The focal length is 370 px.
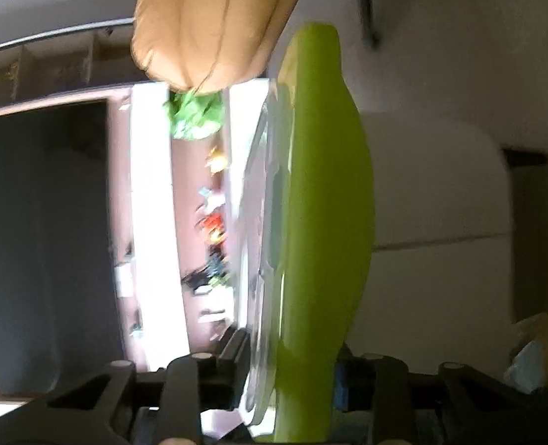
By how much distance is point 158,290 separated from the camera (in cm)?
196.5

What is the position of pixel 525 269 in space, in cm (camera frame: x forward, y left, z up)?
(51.0, -41.8, -6.8)

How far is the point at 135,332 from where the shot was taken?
2.009 metres

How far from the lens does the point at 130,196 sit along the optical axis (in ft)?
6.825

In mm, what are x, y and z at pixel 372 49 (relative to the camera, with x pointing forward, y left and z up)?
(994, -285, 522)

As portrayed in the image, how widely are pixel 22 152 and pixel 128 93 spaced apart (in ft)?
2.500

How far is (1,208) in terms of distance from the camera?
1846 millimetres

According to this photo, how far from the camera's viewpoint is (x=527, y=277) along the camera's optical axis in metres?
0.506

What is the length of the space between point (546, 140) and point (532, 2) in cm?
24.0

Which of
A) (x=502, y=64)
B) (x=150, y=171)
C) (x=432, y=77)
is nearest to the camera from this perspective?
(x=502, y=64)

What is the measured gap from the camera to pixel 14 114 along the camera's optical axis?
185.1 centimetres

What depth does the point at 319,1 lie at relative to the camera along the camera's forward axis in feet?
4.332

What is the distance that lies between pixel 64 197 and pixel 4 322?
90.4cm

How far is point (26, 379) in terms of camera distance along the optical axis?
185.4 cm

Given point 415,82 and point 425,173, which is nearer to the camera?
point 425,173

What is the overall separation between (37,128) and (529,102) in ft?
7.806

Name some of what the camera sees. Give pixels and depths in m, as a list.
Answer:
- shelf (11, 73): 1.891 m
- dark TV screen (40, 242): 1.918 m

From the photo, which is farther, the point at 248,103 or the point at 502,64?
the point at 248,103
